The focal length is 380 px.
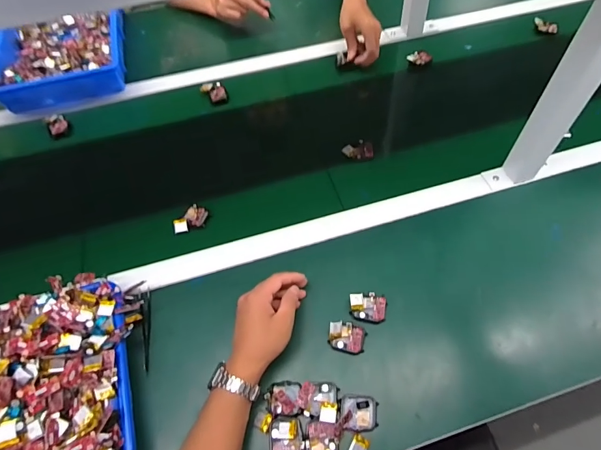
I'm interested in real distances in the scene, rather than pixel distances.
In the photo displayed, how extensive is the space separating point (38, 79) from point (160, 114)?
0.238m

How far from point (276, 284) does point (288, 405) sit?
0.144 m

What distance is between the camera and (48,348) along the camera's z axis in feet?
1.532

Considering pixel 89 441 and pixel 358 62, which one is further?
pixel 358 62

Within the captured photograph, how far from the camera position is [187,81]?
0.768 m

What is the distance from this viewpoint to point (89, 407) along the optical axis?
1.475 ft

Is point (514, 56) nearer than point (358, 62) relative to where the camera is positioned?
No

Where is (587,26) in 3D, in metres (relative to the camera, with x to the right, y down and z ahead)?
(0.327, -0.226, 0.409)

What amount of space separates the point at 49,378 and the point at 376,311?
39.0 cm

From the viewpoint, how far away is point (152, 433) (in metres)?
0.488

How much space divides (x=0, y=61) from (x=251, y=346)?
796 millimetres

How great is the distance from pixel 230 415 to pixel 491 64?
3.055 ft

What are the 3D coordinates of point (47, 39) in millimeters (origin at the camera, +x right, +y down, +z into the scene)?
(-553, -409, 884)

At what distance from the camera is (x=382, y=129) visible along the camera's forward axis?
1.051m

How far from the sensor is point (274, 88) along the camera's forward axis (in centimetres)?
79.6

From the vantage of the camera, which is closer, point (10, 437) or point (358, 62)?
point (10, 437)

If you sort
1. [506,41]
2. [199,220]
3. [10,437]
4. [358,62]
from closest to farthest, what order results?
1. [10,437]
2. [199,220]
3. [358,62]
4. [506,41]

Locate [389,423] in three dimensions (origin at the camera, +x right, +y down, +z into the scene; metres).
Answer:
(0.106, 0.236, 0.447)

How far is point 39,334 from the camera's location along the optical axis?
0.474 meters

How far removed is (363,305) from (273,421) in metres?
0.180

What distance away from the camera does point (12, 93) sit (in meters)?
0.766

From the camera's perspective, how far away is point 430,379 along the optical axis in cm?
46.3

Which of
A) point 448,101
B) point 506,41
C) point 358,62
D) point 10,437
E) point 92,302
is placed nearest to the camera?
point 10,437
